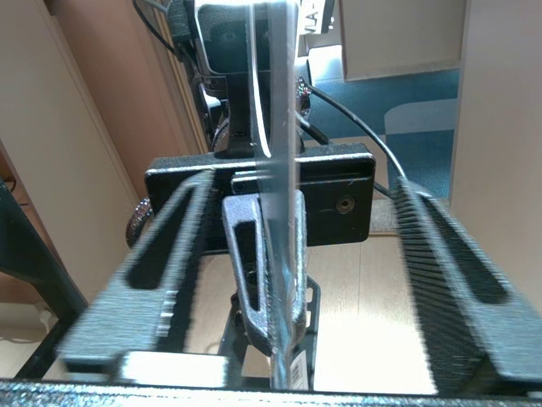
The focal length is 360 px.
the surface at (60, 292) depth: 20.6 centimeters
the surface at (506, 96) depth: 67.5 centimeters
the surface at (367, 361) camera range: 104.6 centimeters
distance from camera to the surface at (55, 20): 123.0 centimeters
distance from camera to the surface at (77, 131): 137.3 centimeters
